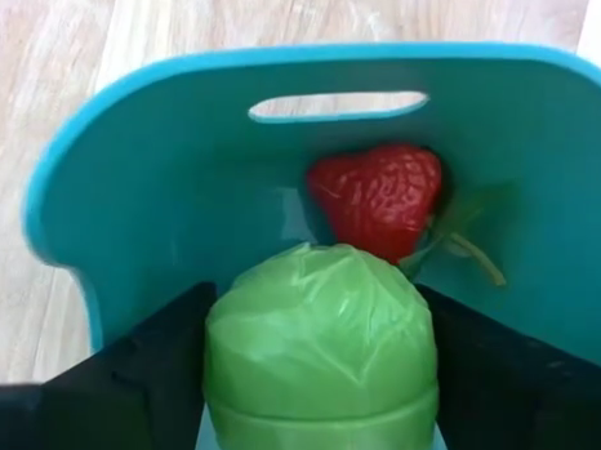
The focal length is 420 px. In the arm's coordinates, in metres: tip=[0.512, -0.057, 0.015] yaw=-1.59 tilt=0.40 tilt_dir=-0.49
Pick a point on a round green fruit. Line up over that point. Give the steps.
Round green fruit: at (317, 335)
Where the gripper would land: (318, 306)
Gap right in the image ≈ -0.011 m
Gap up in the image ≈ 0.002 m
Image right, in the arm's axes = (cos(yaw), sin(yaw)) = (cos(-1.59), sin(-1.59)) = (-0.019, -1.000)
Image up, in the arm's axes = (-sin(yaw), cos(yaw)) = (1.000, -0.019)
Move = gap right × image right + gap up × image up = -0.011 × (-0.019, -1.000) + 0.002 × (1.000, -0.019) = (0.002, 0.011) m
Goal = tip + move = (0.512, -0.057) + (0.002, 0.011) = (0.514, -0.046) m
Length of the move = √(0.002² + 0.011²) = 0.011 m
Lined up to begin with (within 0.02 m)? 0.011 < 0.02, so yes
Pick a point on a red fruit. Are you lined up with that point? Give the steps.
Red fruit: at (375, 199)
Where the gripper would land: (318, 306)
Gap right in the image ≈ 0.009 m
Gap up in the image ≈ 0.027 m
Image right, in the arm's axes = (cos(yaw), sin(yaw)) = (cos(-1.59), sin(-1.59)) = (-0.019, -1.000)
Image up, in the arm's axes = (-sin(yaw), cos(yaw)) = (1.000, -0.019)
Move = gap right × image right + gap up × image up = 0.009 × (-0.019, -1.000) + 0.027 × (1.000, -0.019) = (0.027, -0.010) m
Goal = tip + move = (0.512, -0.057) + (0.027, -0.010) = (0.539, -0.067) m
Length of the move = √(0.027² + (-0.010)²) = 0.029 m
Lined up (within 0.02 m)? 0.029 ≥ 0.02, so no
